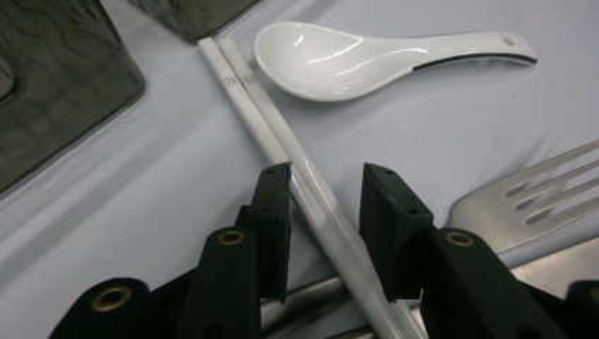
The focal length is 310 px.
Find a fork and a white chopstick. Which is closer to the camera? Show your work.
Fork: at (505, 215), depth ~ 11.6 cm
White chopstick: at (393, 322), depth ~ 8.2 cm
Comparison: 8.2 < 11.6
Answer: white chopstick
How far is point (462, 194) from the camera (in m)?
0.12
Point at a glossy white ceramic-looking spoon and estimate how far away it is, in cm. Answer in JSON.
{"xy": [329, 65], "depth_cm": 13.3}
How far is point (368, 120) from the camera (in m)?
0.14
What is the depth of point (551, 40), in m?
0.16
